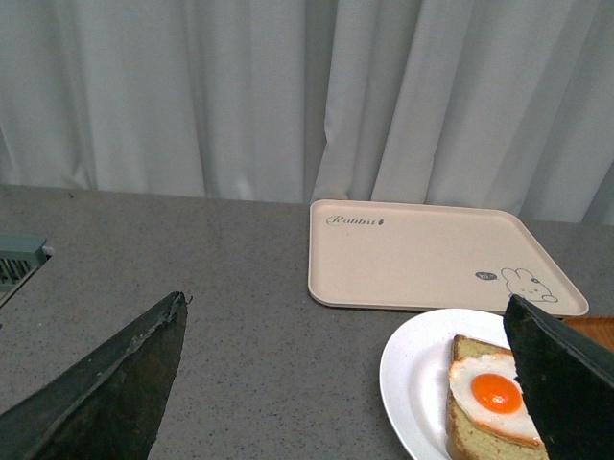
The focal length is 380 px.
Prompt: As seen by the hand camera, should the hand move up or down to line up on the plate near (416,354)?
Response: down

Prompt: How much farther forward along the tool axis is the plate near (416,354) than the fingertips? Give it in centimeters. Leave out the unit.
Response: 21.4

Prompt: If I wanted my jaws lined up with the plate near (416,354), how far would I slide sideways? Give it in centimeters. Leave out the unit. Use signs: + is left.
Response: -11.0

